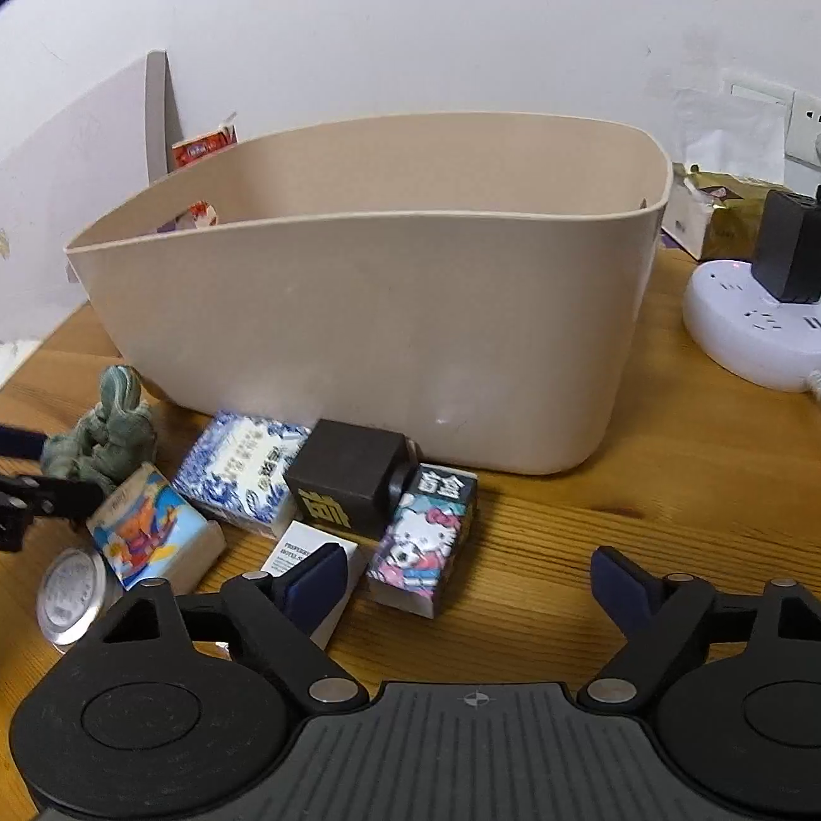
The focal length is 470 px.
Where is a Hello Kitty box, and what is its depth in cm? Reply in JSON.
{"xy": [411, 566], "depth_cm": 14.8}
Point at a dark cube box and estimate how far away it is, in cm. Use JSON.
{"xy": [348, 474], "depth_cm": 16.6}
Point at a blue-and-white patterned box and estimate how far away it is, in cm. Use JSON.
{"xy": [232, 472], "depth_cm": 18.0}
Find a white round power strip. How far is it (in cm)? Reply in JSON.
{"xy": [772, 343], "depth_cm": 21.8}
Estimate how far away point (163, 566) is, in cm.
15.0
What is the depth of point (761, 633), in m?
0.065
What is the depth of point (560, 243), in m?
0.108
